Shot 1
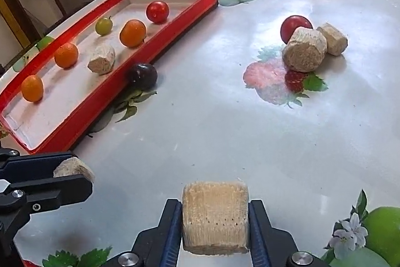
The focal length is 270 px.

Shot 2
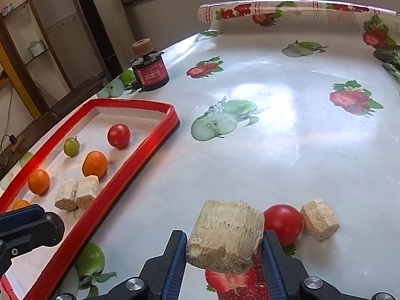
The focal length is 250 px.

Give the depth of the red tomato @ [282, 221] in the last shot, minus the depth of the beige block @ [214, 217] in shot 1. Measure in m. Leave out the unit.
0.059

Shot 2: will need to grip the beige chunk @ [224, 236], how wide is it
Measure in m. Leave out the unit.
0.032

